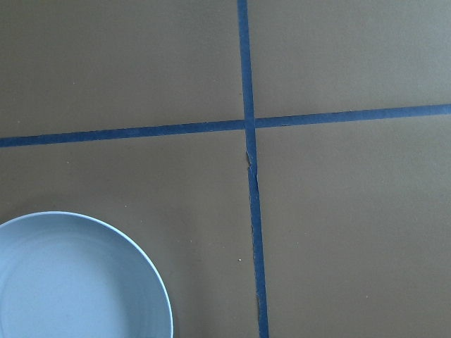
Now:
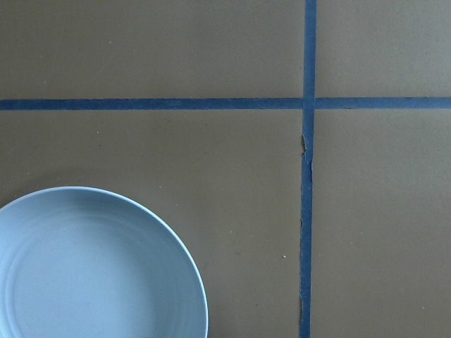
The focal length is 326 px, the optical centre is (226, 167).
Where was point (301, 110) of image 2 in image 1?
[243, 130]
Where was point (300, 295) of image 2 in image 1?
[257, 293]
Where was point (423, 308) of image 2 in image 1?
[367, 296]
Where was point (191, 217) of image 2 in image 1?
[155, 231]
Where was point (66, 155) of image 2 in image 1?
[41, 185]
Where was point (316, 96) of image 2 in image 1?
[255, 117]
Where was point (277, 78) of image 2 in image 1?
[221, 104]
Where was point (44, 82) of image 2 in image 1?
[18, 121]
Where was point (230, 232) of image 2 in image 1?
[191, 241]
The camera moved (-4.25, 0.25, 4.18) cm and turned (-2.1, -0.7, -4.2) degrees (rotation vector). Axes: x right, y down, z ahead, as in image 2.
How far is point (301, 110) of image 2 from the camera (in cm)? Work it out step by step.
Match in image 1: (243, 130)
Lens distortion: small
Without the rotation = (243, 130) rotated by (2.1, 0.7, 4.2) degrees = (250, 119)
Shift in x = 250 − 301 = -51 px
Pixels from centre = 250 − 226 = 24 px
Depth = (focal length × move right − pixels from centre × move ahead) ÷ shift = (326 × (-4.25) − 24 × 4.18) ÷ (-51) = (-1385.5 − 100.32) ÷ (-51) = -1485.82 ÷ (-51) = 29.1 cm
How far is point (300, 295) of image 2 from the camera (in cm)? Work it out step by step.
Match in image 1: (257, 293)
Lens distortion: small
Without the rotation = (257, 293) rotated by (2.1, 0.7, 4.2) degrees = (252, 282)
Shift in x = 252 − 300 = -48 px
Pixels from centre = 252 − 226 = 26 px
Depth = (focal length × move right − pixels from centre × move ahead) ÷ shift = (326 × (-4.25) − 26 × 4.18) ÷ (-48) = (-1385.5 − 108.68) ÷ (-48) = -1494.18 ÷ (-48) = 31.1 cm
